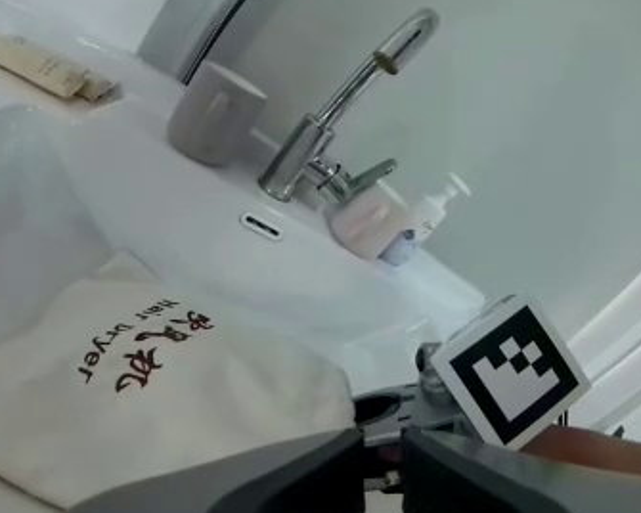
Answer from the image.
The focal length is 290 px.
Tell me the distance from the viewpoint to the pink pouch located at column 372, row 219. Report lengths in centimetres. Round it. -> About 36 centimetres
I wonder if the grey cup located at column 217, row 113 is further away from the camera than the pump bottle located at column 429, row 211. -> No
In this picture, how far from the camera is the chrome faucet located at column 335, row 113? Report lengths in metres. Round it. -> About 0.33 metres
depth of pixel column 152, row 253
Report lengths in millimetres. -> About 331 millimetres
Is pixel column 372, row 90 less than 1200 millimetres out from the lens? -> Yes
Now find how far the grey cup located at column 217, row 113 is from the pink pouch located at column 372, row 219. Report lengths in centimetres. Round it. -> About 21 centimetres
